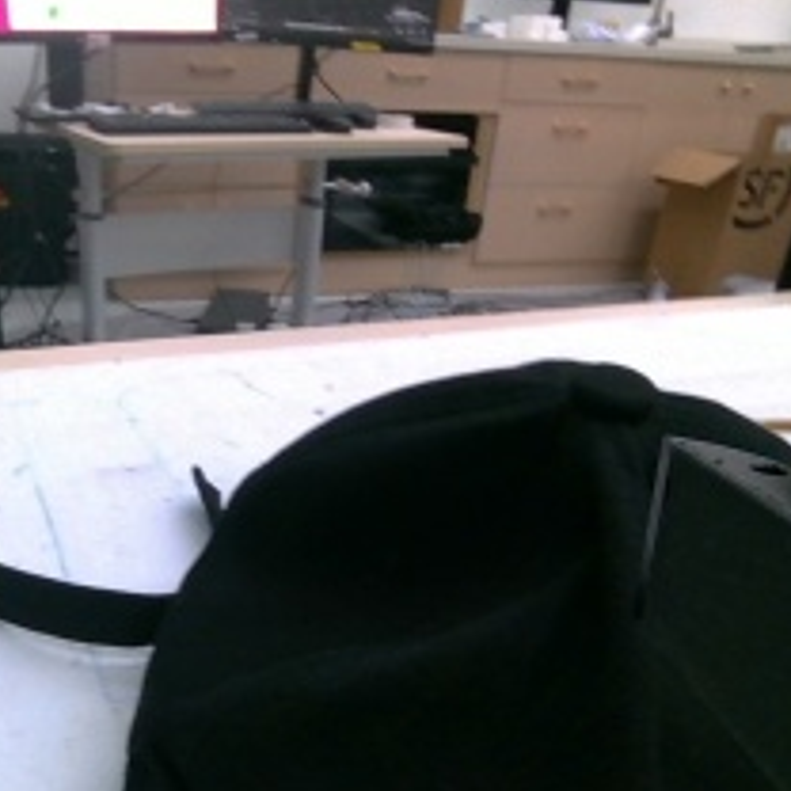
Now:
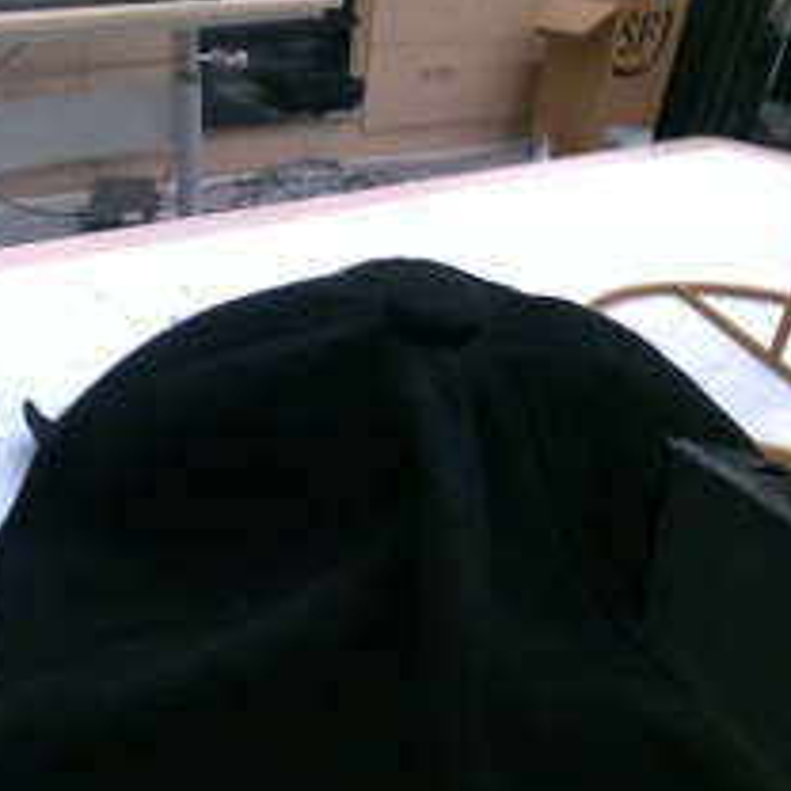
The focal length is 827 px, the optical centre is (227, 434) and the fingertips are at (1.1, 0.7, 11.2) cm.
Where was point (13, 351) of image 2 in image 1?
[175, 426]
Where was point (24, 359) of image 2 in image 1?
[185, 433]
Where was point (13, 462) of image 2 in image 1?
[183, 521]
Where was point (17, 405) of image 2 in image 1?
[184, 470]
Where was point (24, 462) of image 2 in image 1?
[197, 520]
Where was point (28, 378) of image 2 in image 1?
[190, 449]
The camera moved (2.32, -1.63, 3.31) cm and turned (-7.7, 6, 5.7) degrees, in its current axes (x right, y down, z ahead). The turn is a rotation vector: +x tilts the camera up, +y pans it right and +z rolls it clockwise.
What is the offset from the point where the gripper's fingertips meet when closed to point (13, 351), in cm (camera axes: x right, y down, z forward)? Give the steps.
Match in image 1: (175, 426)
Lens distortion: small
Without the rotation = (175, 426) rotated by (7.7, -6, -5.7) degrees = (80, 323)
Shift in x = 80 - 13 = 67 px
Pixels from centre = 80 - 227 = -147 px
Depth = (focal length * move right - pixels from centre * move ahead) / shift = (827 * 2.32 - (-147) * 3.31) / 67 = (1918.64 - (-486.57)) / 67 = 2405.21 / 67 = 35.9 cm
Right of the camera = (x - centre x) * depth / focal length = (13 - 227) * 35.9 / 827 = -9.3 cm
Down from the camera = (y - centre y) * depth / focal length = (351 - 434) * 35.9 / 827 = -3.6 cm
From the fingertips = (right, down, depth) - fingertips = (-9.3, -3.6, 35.9) - (1.1, 0.7, 11.2) = (-10.4, -4.3, 24.7) cm
Between the fingers? no
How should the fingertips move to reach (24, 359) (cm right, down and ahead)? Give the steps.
Match in image 1: (185, 433)
Lens distortion: small
Without the rotation = (185, 433) rotated by (7.7, -6, -5.7) degrees = (91, 329)
Shift in x = 91 - 24 = 67 px
Pixels from centre = 91 - 227 = -136 px
Depth = (focal length * move right - pixels from centre * move ahead) / shift = (827 * 2.32 - (-136) * 3.31) / 67 = (1918.64 - (-450.16)) / 67 = 2368.8 / 67 = 35.4 cm
Right of the camera = (x - centre x) * depth / focal length = (24 - 227) * 35.4 / 827 = -8.7 cm
Down from the camera = (y - centre y) * depth / focal length = (359 - 434) * 35.4 / 827 = -3.2 cm
From the fingertips = (right, down, depth) - fingertips = (-8.7, -3.2, 35.4) - (1.1, 0.7, 11.2) = (-9.8, -3.9, 24.2) cm
Between the fingers? no
